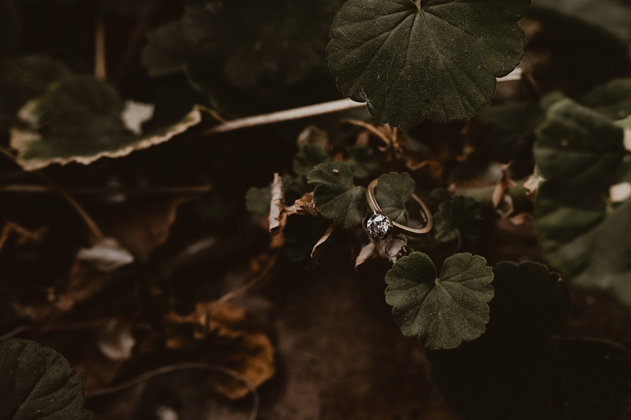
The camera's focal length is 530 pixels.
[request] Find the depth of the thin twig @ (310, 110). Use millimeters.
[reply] 170 millimeters
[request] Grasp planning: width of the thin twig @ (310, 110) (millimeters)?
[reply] 3 millimeters
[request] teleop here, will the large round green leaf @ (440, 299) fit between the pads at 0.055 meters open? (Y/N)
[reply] Y
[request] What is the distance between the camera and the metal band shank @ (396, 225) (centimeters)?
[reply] 13.7 centimeters
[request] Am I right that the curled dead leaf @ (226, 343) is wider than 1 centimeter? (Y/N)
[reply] Y
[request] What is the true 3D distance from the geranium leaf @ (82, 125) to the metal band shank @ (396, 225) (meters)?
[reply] 0.127 meters
